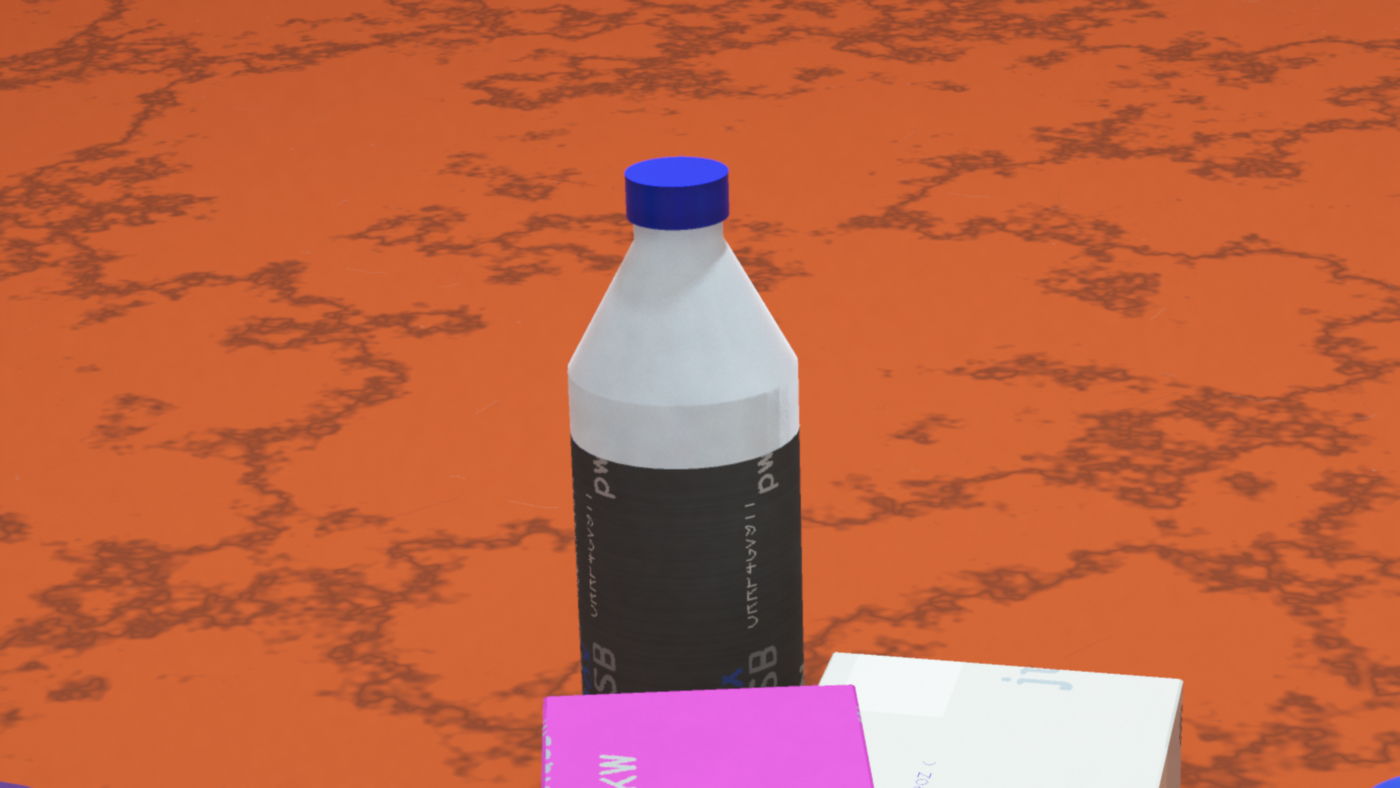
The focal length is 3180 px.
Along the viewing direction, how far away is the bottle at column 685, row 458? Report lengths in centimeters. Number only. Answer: 91.0
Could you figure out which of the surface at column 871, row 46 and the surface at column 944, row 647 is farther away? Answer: surface at column 871, row 46
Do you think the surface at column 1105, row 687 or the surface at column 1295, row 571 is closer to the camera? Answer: surface at column 1105, row 687
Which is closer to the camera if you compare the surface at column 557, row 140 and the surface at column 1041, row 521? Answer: surface at column 1041, row 521
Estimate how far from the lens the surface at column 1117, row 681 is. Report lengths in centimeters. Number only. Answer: 89.1
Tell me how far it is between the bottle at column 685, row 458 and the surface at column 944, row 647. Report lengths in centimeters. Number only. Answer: 19.0
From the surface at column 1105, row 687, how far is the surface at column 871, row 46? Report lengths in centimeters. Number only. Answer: 97.0
